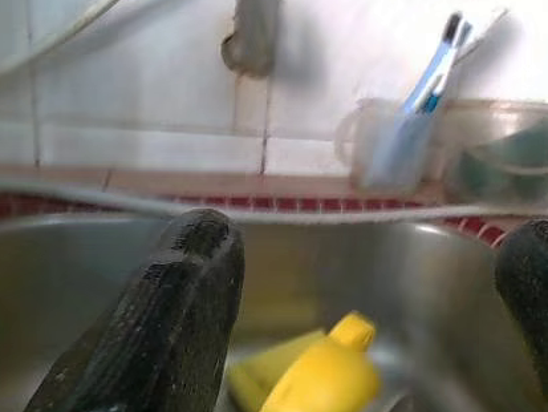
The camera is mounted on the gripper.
What depth would a depth sensor at the camera report for the point at 431,15?
=> 488 mm
From this vantage point, how far off is the point at 546,315?
=> 83 mm
So how far away from us is the point at 421,200 in this picture?
=> 479 mm
From the camera, how far is the point at 536,206?
=> 456 mm
